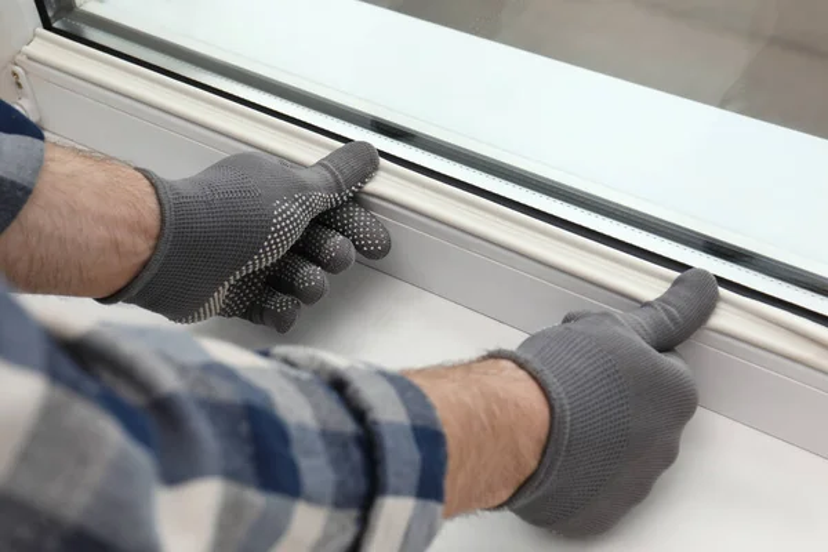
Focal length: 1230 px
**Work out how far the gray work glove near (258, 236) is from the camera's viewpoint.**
26.8 inches

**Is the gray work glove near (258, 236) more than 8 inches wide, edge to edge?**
no

